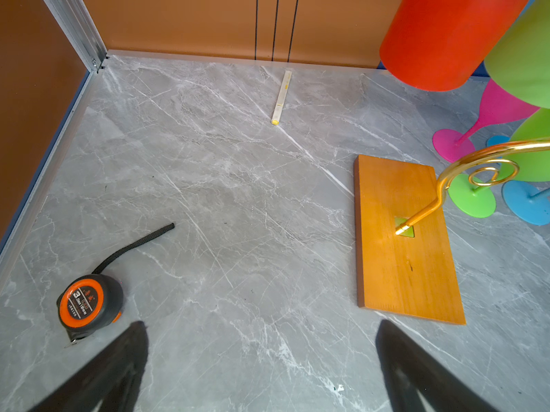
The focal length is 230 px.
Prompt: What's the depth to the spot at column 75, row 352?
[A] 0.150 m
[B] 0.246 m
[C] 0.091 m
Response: B

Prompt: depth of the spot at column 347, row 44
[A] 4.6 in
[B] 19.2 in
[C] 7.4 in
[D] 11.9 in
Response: B

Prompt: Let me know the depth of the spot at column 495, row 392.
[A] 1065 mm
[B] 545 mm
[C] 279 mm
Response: C

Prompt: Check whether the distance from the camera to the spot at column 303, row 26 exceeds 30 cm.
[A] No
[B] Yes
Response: B

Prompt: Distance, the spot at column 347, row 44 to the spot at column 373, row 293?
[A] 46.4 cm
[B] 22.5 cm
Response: A

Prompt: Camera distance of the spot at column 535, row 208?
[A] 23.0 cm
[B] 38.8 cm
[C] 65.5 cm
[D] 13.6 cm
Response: B

